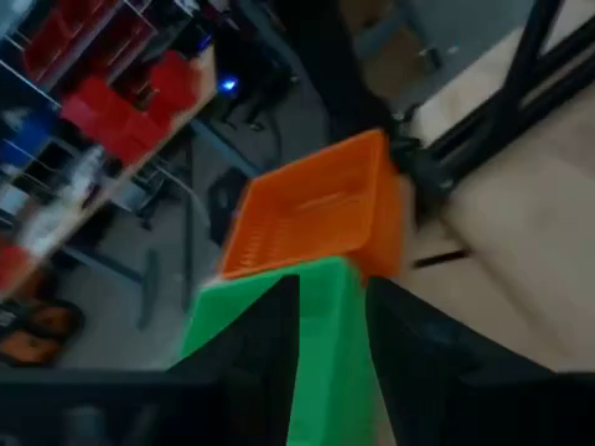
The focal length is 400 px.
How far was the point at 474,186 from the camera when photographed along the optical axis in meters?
0.489

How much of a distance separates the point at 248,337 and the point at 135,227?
3.989 meters

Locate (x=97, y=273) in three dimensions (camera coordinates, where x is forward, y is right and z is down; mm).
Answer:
(3709, -1846, 465)

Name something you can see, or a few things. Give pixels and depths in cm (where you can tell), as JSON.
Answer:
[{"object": "orange basket", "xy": [319, 217], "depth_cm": 37.6}, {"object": "green plastic mesh basket", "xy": [312, 353]}]

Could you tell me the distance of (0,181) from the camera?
12.033 feet

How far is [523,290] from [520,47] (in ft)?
0.868

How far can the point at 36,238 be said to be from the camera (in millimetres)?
2333

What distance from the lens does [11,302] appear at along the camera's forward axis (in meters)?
3.069

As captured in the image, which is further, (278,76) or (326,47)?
(278,76)

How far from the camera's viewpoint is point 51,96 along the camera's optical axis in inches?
142.77

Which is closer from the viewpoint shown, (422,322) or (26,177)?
(422,322)

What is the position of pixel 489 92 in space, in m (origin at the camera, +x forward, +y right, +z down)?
(0.555, 0.268, -0.182)

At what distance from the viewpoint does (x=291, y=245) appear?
1.233 ft

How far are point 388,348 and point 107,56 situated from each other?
4.124 metres

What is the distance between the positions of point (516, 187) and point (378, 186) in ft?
0.824

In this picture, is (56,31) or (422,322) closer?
(422,322)

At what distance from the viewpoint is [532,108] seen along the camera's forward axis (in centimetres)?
48.0

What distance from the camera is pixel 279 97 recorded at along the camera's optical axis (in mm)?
3217
